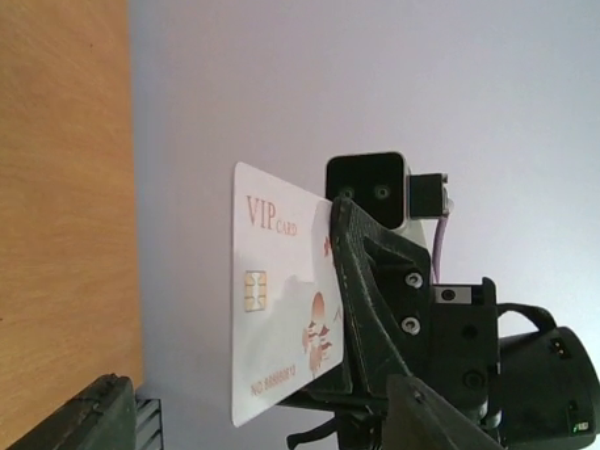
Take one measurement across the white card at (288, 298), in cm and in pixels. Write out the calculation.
Physical size ≈ 5.4 cm
Edge pixels: (288, 183), (288, 395)
Size in the image = 395 - 183 = 212 px
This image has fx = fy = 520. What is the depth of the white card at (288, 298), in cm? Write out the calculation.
Distance = focal length · physical size / size in the image = 520 · 5.4 / 212 = 13.2 cm
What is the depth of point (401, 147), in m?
0.729
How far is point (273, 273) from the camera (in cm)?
12.2
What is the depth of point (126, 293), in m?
0.666
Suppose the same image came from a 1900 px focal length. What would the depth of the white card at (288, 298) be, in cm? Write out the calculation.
Distance = focal length · physical size / size in the image = 1900 · 5.4 / 212 = 48.4 cm
